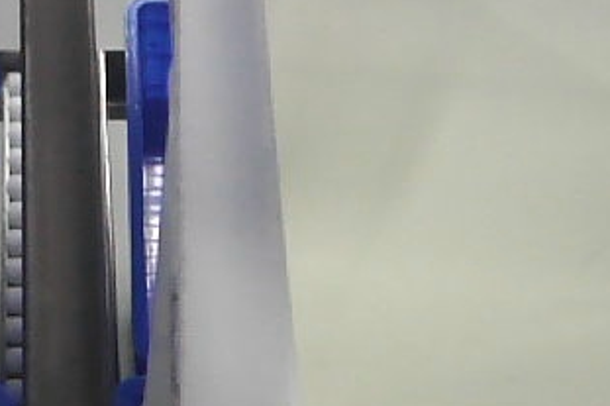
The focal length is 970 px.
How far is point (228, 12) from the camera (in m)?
0.162
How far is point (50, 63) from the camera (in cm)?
51.3
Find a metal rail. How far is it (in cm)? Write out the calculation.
Position in the image: (65, 250)
Edges: (26, 252), (108, 251)
Span in pixels = √((108 − 26)² + (252 − 251)²) = 82 px
True span ≈ 3.8 cm
Depth = focal length × true span / span in pixels = 970 × 3.8 / 82 = 45.0 cm
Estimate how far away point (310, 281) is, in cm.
30.4
